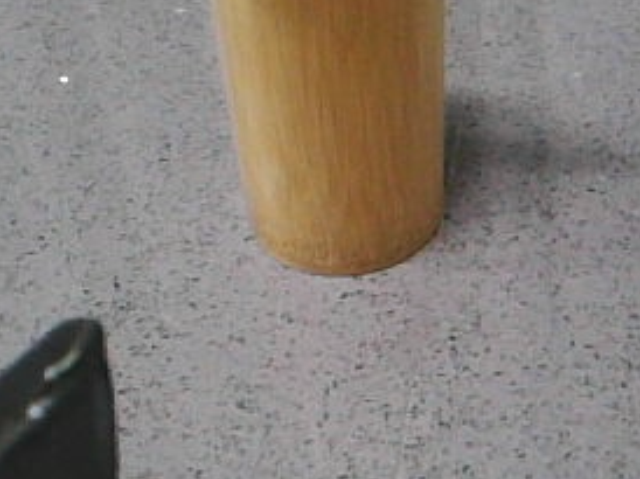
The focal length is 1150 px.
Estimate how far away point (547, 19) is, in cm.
57.8
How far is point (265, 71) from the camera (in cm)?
37.9
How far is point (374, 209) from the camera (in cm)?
41.8
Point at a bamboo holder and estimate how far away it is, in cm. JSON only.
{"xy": [328, 38], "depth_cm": 36.6}
